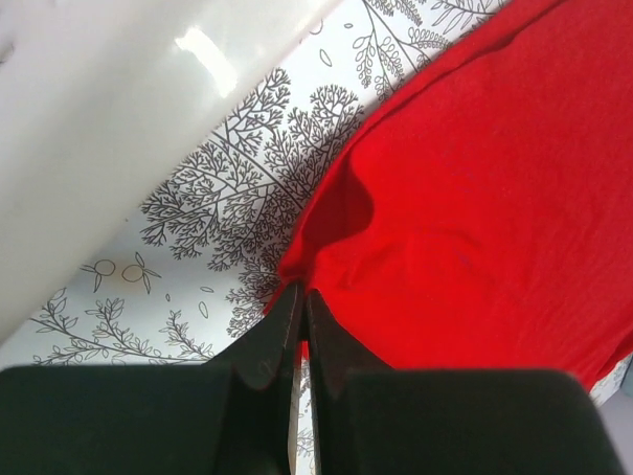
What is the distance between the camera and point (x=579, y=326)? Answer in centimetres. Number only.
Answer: 41.5
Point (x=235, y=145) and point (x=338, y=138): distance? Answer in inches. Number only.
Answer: 1.5
